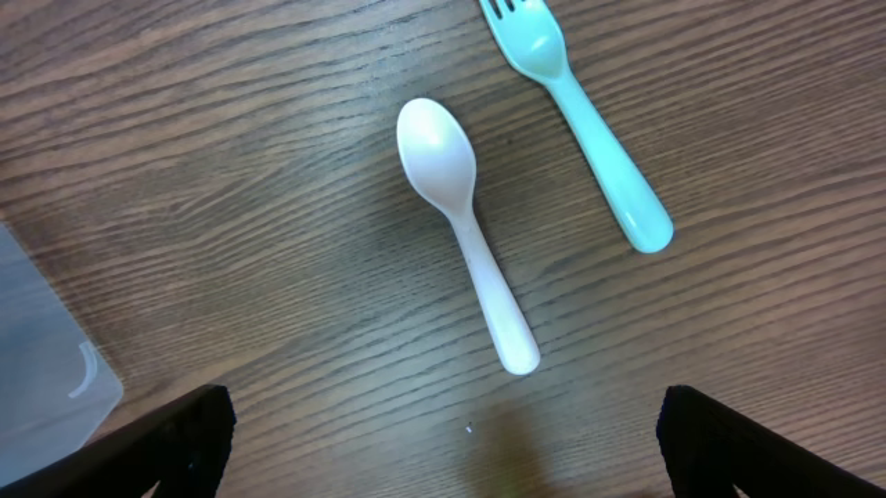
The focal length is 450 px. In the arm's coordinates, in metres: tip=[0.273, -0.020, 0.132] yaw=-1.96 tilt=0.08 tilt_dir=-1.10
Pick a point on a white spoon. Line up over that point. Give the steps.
White spoon: pixel (438, 158)
Where the gripper would land: (425, 215)
Gap right in the picture: about 0.005 m
Gap up in the picture: about 0.031 m
Picture right, in the arm's axes = (cos(yaw), sin(yaw)) = (cos(-1.96), sin(-1.96)) = (-0.379, -0.925)
Picture up, in the arm's axes = (-sin(yaw), cos(yaw)) = (0.925, -0.379)
Move = gap right * picture right + gap up * picture up = 0.005 * (-0.379, -0.925) + 0.031 * (0.925, -0.379) = (0.027, -0.016) m
New position = tip + move = (0.273, -0.020) + (0.027, -0.016) = (0.300, -0.036) m
Length of the move = sqrt(0.027^2 + (-0.016)^2) = 0.031 m
Lined up before moving (within 0.02 m)? 0.031 >= 0.02, so no
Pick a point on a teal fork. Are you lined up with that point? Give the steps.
Teal fork: pixel (523, 26)
Where the gripper would land: (425, 215)
Gap right in the picture: about 0.042 m
Gap up in the picture: about 0.087 m
Picture right, in the arm's axes = (cos(yaw), sin(yaw)) = (cos(-1.96), sin(-1.96)) = (-0.379, -0.925)
Picture up, in the arm's axes = (-sin(yaw), cos(yaw)) = (0.925, -0.379)
Move = gap right * picture right + gap up * picture up = 0.042 * (-0.379, -0.925) + 0.087 * (0.925, -0.379) = (0.065, -0.072) m
New position = tip + move = (0.273, -0.020) + (0.065, -0.072) = (0.338, -0.092) m
Length of the move = sqrt(0.065^2 + (-0.072)^2) = 0.097 m
Lined up (within 0.02 m)? 0.097 >= 0.02, so no
